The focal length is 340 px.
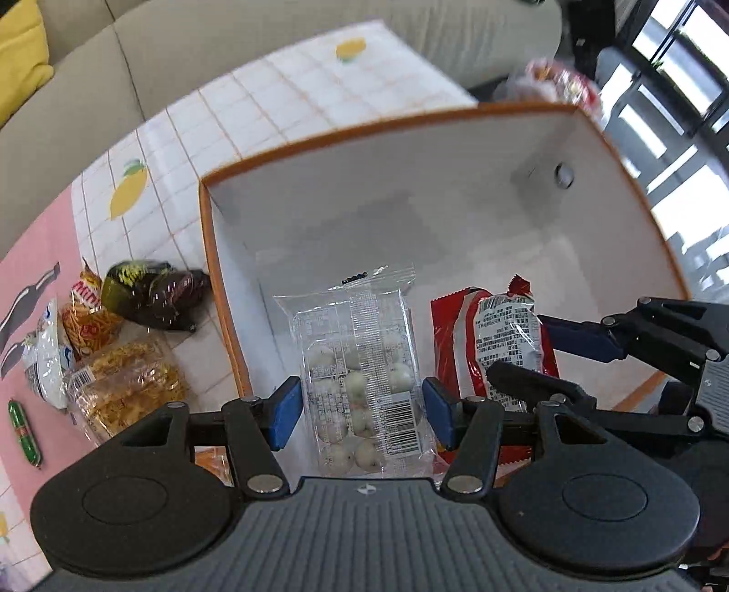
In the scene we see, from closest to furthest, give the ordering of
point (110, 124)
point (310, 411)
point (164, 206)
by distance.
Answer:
point (310, 411) → point (164, 206) → point (110, 124)

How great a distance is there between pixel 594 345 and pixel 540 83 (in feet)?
2.564

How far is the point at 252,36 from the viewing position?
1.255 ft

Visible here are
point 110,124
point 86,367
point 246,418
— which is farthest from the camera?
point 110,124

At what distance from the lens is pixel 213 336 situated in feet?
0.879

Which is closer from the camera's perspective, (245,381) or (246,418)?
(246,418)

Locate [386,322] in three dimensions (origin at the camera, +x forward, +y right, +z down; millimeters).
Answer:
(150, 9, 8)

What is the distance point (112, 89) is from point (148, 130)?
0.218 metres

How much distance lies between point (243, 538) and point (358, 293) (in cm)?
11.9

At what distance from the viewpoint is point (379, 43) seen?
37.9cm

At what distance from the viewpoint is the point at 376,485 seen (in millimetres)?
60

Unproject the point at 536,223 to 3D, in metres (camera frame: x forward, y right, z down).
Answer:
(0.302, 0.170, -0.080)

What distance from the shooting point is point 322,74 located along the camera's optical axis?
13.99 inches

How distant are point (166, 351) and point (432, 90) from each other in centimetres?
40.4

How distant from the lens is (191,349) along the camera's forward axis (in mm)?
265

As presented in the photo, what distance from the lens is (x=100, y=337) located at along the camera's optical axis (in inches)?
9.21

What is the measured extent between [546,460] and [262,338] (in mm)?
201

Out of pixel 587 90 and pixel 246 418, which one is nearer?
pixel 246 418

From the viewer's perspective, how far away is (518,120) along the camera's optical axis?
0.217 metres

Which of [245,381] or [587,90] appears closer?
[245,381]

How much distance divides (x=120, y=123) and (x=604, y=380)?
69.5 cm

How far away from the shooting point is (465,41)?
54.2 cm

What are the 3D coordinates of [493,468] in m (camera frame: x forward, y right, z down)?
(0.064, 0.028, 0.036)
